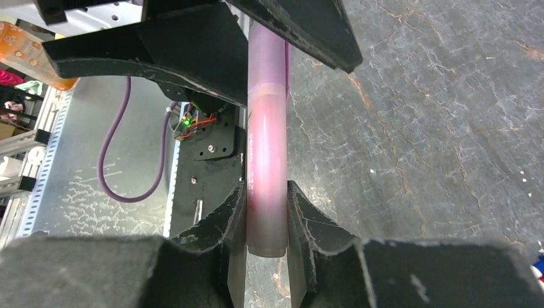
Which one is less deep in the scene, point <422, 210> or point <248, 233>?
The closer one is point <248, 233>.

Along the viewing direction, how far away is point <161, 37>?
It's roughly 14.7 cm from the lens.

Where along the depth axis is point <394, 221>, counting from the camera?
Roughly 28.4 cm from the viewpoint.

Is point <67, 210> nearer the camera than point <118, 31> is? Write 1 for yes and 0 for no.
0

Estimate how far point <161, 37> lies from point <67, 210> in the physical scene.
Estimated: 50.7 cm.

